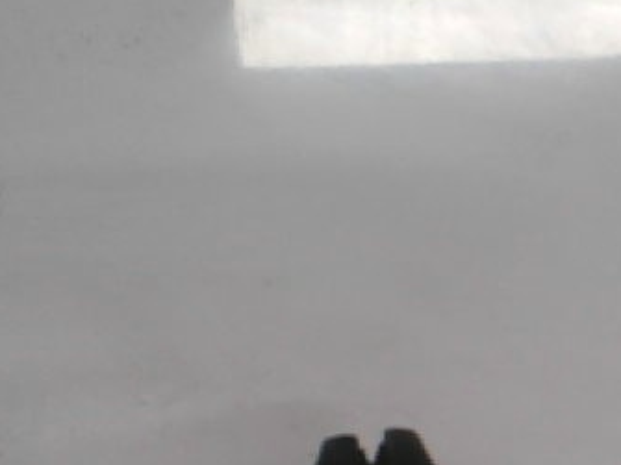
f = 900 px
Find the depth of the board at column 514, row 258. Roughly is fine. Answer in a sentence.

It's roughly 6 in from the lens.

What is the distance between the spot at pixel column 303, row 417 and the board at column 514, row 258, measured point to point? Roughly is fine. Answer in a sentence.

They're about 2 in apart.

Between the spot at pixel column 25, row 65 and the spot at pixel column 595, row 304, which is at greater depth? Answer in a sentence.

The more distant is the spot at pixel column 25, row 65.

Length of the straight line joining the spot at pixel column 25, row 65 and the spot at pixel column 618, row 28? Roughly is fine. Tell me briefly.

About 5 in apart.

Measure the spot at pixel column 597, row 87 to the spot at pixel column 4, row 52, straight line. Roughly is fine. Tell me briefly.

5 in or so.

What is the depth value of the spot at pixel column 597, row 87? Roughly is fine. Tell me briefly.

About 7 in.

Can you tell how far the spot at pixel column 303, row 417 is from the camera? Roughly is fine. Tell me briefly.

Looks like 7 in.

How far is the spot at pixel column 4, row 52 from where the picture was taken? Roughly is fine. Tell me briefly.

7 in, roughly.

